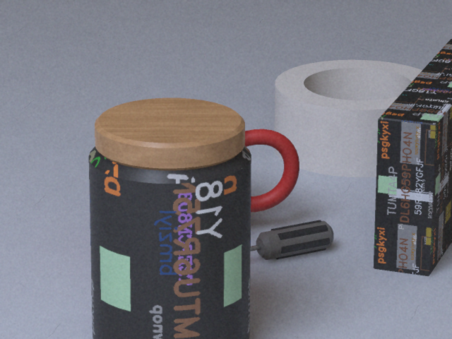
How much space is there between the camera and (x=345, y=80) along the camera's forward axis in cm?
141.2

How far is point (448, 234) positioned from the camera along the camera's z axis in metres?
1.213

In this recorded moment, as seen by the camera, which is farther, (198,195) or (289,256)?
(289,256)

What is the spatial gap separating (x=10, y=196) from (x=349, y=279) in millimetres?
254

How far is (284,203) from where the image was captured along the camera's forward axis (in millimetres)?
1289

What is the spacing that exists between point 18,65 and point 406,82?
0.348 metres

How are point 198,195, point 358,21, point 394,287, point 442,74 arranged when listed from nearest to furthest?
point 198,195 → point 394,287 → point 442,74 → point 358,21

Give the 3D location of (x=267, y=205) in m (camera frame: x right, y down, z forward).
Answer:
(0.026, 0.022, 1.233)

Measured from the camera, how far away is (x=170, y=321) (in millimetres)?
1032

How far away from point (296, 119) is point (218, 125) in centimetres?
31.7

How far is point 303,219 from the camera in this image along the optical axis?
1263 millimetres

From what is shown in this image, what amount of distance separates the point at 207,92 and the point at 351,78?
144 mm

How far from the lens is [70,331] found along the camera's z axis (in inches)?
43.31

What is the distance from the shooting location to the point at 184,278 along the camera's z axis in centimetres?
102.4

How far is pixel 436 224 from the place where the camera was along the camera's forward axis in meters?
1.175

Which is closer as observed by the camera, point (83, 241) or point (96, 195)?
point (96, 195)

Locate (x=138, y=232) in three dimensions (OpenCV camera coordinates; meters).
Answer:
(-0.045, 0.033, 1.018)
